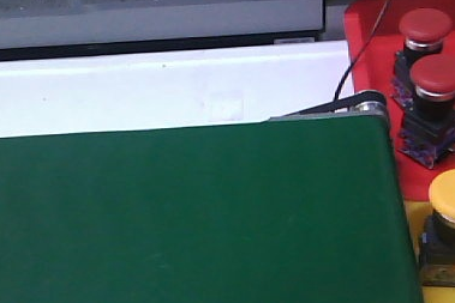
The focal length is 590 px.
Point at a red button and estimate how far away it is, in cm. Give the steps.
Pixel: (424, 25)
Endpoints: (399, 26), (451, 26)
Size in the image = 451 - 399 = 52 px
Real size ≈ 3.7 cm
Depth = focal length * real size / size in the image = 590 * 3.7 / 52 = 42.0 cm
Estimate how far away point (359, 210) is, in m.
0.335
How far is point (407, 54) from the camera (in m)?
0.448
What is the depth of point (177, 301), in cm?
30.6
